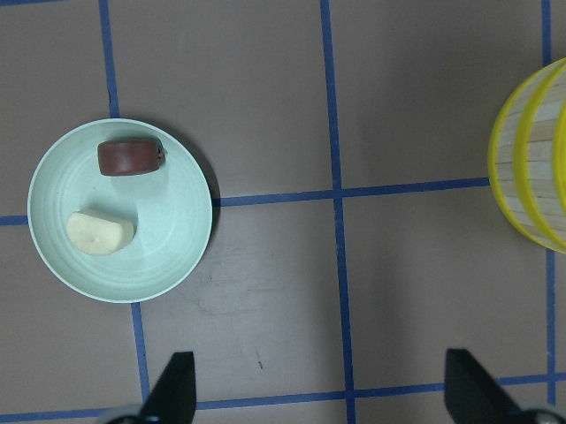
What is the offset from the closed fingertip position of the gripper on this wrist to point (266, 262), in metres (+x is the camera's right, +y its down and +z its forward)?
(-0.035, 0.001, 0.311)

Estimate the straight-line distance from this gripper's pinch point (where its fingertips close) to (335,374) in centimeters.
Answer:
35.3

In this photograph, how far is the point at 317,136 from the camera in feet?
1.508

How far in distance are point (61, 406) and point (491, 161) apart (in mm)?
572

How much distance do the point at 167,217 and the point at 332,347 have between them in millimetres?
244

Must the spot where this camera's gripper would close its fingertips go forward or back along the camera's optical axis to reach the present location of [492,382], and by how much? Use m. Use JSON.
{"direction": "back", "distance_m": 0.039}

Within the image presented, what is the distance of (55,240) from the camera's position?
1.503ft

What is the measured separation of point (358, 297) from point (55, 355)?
36.4 cm

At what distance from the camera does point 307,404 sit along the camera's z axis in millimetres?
487

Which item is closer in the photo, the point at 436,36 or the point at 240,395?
the point at 436,36

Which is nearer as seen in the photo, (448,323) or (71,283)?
(71,283)

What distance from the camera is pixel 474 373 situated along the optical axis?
0.415ft

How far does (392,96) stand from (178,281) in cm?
31.2

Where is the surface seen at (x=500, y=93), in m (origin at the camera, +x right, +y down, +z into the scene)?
(0.238, -0.132, 0.455)

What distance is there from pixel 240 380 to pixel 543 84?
0.445m

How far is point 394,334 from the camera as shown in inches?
18.88

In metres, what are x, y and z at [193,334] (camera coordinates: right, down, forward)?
(-0.110, 0.144, 0.479)

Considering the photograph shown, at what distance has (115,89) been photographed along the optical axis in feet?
1.493

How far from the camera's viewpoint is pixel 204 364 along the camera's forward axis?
482 millimetres

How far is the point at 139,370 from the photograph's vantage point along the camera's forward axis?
1.584 feet

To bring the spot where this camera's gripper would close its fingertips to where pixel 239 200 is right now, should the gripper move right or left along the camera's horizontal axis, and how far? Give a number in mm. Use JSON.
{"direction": "left", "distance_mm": 66}

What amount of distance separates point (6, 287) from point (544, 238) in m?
0.582

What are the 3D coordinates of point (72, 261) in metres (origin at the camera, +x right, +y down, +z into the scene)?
(-0.242, 0.057, 0.461)

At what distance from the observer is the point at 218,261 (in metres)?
0.471
